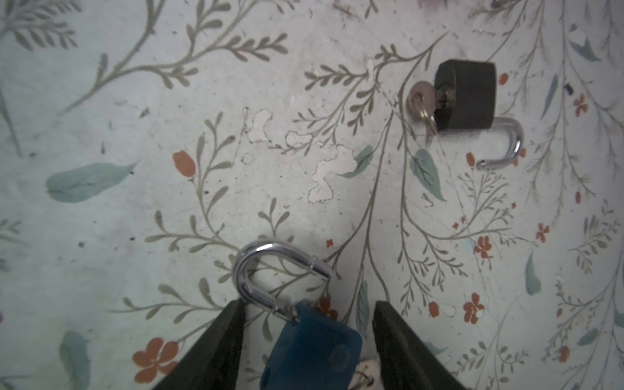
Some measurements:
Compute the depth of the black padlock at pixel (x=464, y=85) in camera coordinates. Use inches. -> 4.2 in
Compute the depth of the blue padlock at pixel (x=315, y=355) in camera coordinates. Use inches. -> 3.7 in
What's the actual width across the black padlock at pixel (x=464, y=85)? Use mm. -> 31 mm
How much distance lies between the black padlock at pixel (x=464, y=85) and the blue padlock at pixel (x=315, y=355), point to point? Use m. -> 0.136 m
